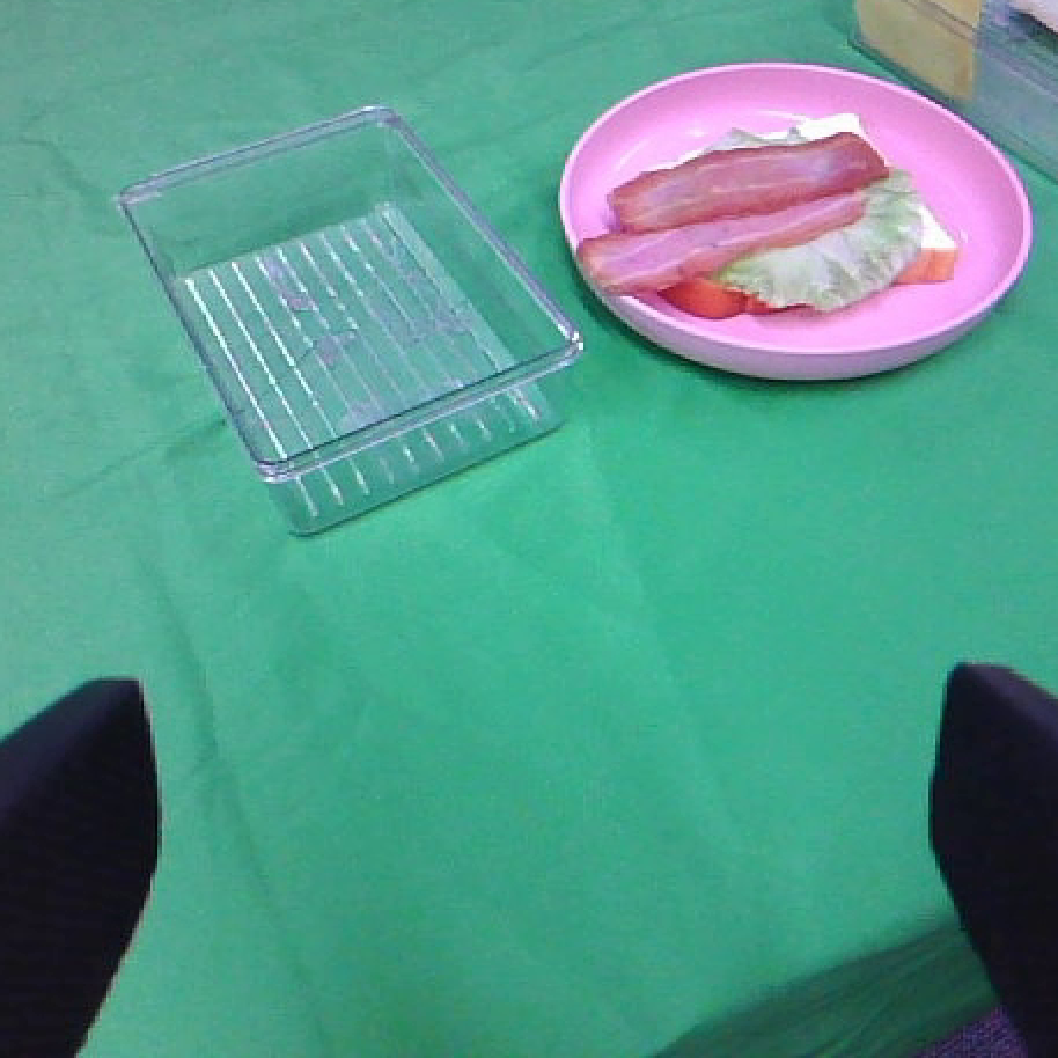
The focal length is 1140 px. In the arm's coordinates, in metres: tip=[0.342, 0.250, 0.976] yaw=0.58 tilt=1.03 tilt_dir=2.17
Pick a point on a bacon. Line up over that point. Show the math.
Bacon: at (739, 179)
Where the gripper would land: below the picture
Gap right in the picture ≈ 0.090 m
Gap up in the picture ≈ 0.373 m
Picture right, in the arm's axes = (cos(yaw), sin(yaw)) = (cos(0.58), sin(0.58)) = (0.836, 0.548)
Picture up, in the arm's axes = (-sin(yaw), cos(yaw)) = (-0.548, 0.836)
Move = gap right × picture right + gap up × picture up = 0.090 × (0.836, 0.548) + 0.373 × (-0.548, 0.836) = (-0.129, 0.361) m
New position = tip + move = (0.342, 0.250) + (-0.129, 0.361) = (0.213, 0.611) m
Distance to move = √((-0.129)² + 0.361²) = 0.383 m
Lined up already (within 0.02 m)? 0.383 ≥ 0.02, so no
